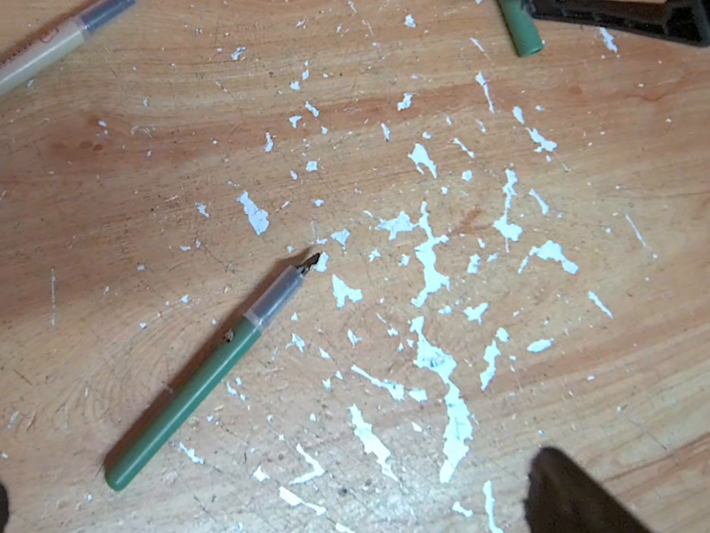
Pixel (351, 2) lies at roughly 10.9 in from the camera.
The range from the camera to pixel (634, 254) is 13.8 in.
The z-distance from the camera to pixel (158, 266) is 9.0 in.
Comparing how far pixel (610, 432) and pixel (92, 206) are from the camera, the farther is pixel (610, 432).
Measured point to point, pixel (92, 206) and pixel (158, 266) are 1.5 in apart.
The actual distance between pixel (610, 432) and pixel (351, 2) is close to 9.9 in.
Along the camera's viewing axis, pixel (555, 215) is 12.8 in out.
